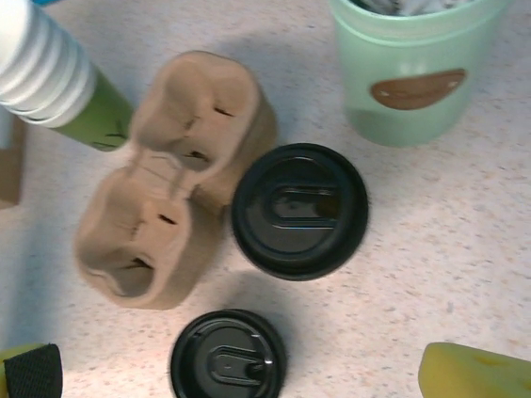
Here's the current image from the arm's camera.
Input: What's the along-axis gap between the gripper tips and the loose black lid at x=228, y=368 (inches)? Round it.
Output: 6 in.
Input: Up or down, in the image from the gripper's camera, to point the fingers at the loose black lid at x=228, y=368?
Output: Down.
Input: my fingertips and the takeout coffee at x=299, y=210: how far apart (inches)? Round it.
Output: 6 in.
